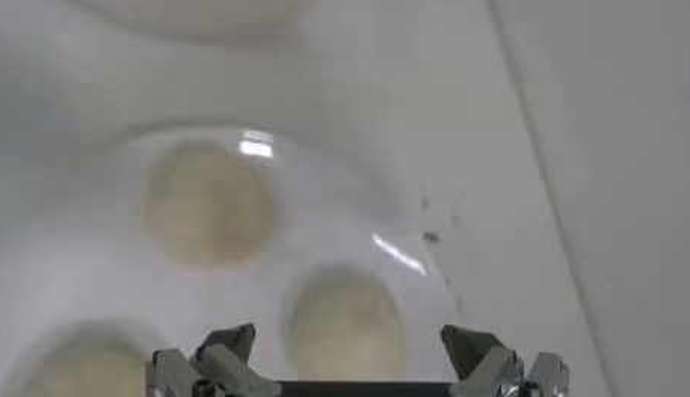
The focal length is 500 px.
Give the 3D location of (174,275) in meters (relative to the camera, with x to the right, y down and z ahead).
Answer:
(-0.109, 0.049, 0.310)

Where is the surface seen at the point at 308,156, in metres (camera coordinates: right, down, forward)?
(-0.027, -0.030, 0.360)

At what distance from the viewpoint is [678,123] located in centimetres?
37.8

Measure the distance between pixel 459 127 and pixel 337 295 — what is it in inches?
7.16

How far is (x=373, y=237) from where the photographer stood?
367 millimetres

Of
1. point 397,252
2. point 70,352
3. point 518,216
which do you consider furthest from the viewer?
point 518,216

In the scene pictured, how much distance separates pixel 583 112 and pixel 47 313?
0.453 m

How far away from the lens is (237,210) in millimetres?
335

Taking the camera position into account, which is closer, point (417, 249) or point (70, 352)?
point (70, 352)

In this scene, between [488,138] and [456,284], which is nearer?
[456,284]

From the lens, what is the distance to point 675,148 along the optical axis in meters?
0.380

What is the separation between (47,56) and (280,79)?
157 mm

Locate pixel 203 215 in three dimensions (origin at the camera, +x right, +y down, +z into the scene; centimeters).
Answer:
(-9.5, 1.1, 32.5)

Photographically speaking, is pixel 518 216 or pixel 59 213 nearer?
pixel 59 213

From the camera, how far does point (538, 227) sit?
1.404 feet

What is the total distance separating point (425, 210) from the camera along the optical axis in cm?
38.9

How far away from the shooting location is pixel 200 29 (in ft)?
1.188

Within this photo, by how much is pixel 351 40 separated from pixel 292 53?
54mm

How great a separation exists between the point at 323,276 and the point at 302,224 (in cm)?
4.0

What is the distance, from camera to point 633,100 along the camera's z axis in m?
0.413

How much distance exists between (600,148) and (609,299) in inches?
5.18

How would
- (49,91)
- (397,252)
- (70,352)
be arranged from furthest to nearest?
(397,252)
(49,91)
(70,352)

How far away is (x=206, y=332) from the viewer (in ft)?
1.008
